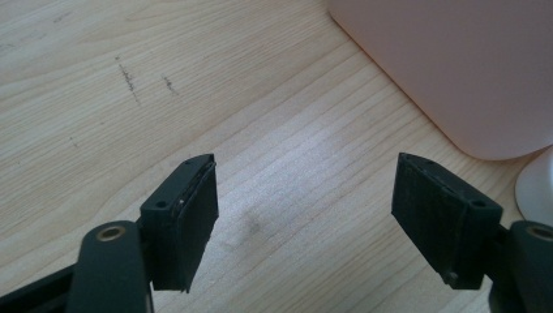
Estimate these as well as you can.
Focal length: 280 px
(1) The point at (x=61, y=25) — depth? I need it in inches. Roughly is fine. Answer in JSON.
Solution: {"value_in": 8}
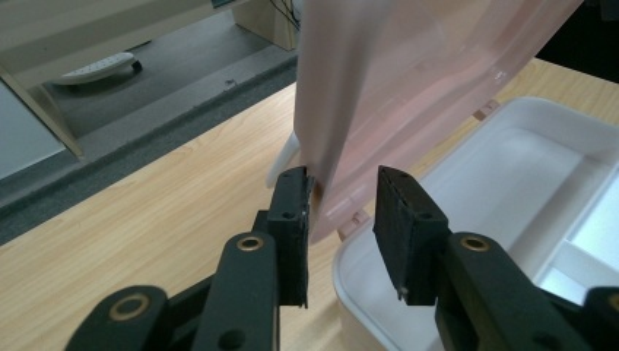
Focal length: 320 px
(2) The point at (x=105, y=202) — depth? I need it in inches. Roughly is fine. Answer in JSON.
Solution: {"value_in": 15}
